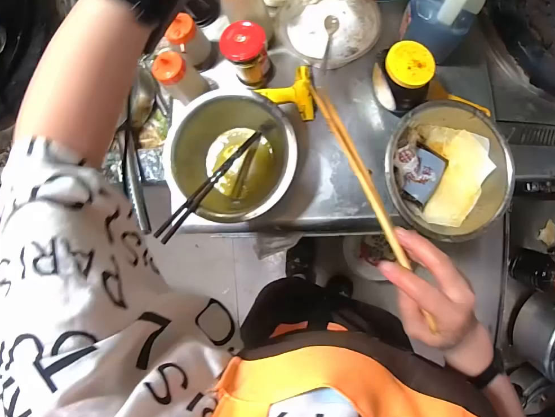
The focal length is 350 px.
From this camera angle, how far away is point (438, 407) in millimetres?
203

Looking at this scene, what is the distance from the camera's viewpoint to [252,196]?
0.570 m

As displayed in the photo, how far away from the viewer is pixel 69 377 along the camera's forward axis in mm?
129

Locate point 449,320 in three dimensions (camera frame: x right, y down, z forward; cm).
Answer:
(15.0, 10.0, 26.8)

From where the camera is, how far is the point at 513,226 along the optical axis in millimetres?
1220

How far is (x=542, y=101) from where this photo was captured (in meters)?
0.625

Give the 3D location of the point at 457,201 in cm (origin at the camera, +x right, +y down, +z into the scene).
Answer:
(30.5, -1.0, 53.4)

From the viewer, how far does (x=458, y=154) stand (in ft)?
1.763

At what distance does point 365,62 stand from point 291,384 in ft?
1.751

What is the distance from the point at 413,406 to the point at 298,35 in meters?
0.555

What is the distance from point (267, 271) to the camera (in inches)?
56.54

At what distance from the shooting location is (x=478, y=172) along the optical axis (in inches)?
20.76

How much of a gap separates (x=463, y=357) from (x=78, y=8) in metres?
0.475

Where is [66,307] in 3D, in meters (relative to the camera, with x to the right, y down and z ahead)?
(-0.113, 0.053, 0.155)

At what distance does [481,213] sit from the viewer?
49.7cm
